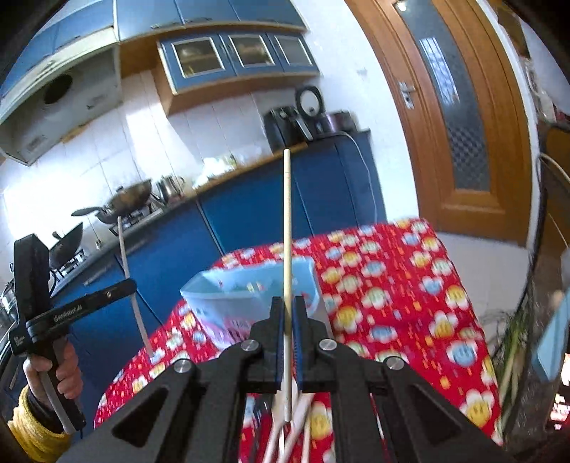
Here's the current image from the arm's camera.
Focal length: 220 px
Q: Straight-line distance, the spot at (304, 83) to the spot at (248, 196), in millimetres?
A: 1269 mm
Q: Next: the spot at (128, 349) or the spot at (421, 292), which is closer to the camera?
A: the spot at (421, 292)
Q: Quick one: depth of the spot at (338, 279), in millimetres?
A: 365 mm
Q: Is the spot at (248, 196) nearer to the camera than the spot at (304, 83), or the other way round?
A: the spot at (248, 196)
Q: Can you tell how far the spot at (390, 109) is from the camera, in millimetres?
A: 1094 mm
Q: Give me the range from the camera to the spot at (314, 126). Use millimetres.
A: 1305 mm
